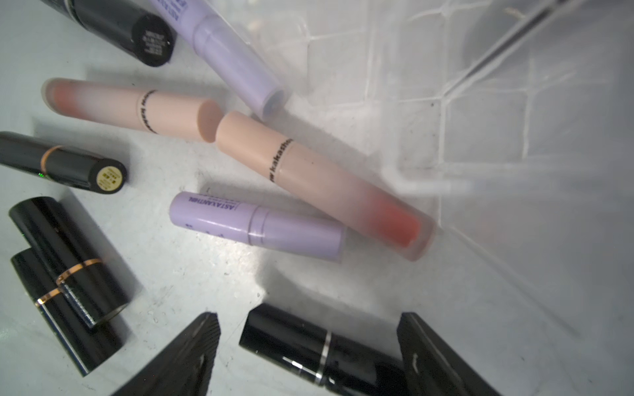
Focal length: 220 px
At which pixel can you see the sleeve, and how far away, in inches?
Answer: not in frame
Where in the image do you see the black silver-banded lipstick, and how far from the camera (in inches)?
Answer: (x=292, y=343), 4 in
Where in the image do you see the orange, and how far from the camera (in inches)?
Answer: orange not visible
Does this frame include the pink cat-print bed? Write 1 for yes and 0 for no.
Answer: 0
